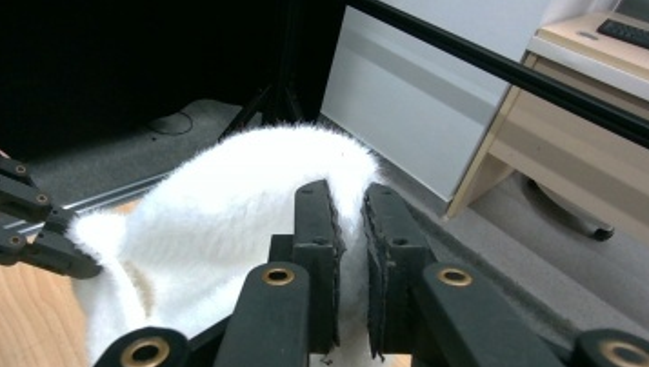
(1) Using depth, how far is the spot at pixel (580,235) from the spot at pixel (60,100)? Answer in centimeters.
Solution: about 202.7cm
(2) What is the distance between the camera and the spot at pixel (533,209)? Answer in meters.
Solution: about 1.685m
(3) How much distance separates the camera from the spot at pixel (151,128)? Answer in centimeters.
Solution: about 171.8cm
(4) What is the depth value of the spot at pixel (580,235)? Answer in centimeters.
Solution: about 160.7cm
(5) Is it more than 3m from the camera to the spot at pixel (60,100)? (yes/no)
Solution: no
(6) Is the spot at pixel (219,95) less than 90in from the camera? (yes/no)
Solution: yes
